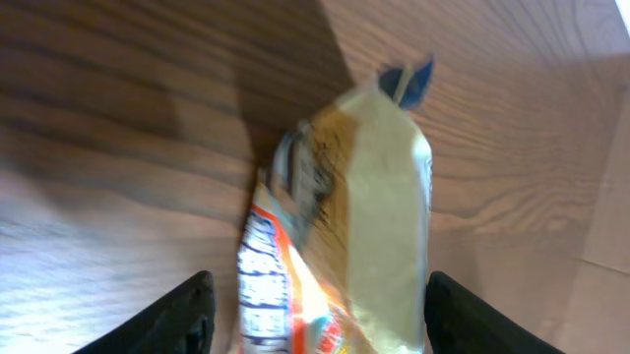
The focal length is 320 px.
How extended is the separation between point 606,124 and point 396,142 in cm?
66.8

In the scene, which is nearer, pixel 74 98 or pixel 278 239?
pixel 74 98

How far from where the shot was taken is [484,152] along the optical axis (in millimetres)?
296

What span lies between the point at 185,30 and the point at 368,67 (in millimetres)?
104

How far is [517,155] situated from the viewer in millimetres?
341

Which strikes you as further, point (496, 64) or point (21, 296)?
point (496, 64)

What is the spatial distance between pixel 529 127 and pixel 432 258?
7.69 inches

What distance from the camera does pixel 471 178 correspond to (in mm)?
289

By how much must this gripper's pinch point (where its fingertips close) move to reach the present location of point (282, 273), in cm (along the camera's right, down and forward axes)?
(-1.5, 1.0, 5.0)

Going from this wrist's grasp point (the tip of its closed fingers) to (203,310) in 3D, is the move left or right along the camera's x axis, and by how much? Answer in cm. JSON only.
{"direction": "left", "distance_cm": 3.0}

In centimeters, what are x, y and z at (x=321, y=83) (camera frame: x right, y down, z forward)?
(0.2, -5.1, 17.1)

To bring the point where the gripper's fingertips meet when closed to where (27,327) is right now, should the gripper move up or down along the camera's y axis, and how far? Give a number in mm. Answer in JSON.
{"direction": "down", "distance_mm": 21}

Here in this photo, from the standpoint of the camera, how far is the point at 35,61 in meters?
0.103

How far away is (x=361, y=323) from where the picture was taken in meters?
0.085

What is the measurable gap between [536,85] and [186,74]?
0.360 metres

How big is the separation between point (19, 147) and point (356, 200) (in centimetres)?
11.1

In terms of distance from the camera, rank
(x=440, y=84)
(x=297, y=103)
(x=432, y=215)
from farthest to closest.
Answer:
1. (x=432, y=215)
2. (x=440, y=84)
3. (x=297, y=103)

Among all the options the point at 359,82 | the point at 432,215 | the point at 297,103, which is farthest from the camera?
the point at 432,215

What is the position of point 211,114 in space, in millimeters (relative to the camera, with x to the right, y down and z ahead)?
(-46, -28, 140)

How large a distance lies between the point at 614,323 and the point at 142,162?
80.5cm

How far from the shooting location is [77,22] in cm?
10.7

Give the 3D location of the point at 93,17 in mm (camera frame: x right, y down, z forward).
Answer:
(-77, -55, 109)

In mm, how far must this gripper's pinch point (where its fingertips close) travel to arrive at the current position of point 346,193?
33

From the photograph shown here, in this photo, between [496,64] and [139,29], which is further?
[496,64]

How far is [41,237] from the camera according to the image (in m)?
0.112

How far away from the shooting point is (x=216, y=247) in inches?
6.02

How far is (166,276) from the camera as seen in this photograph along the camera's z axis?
0.464ft
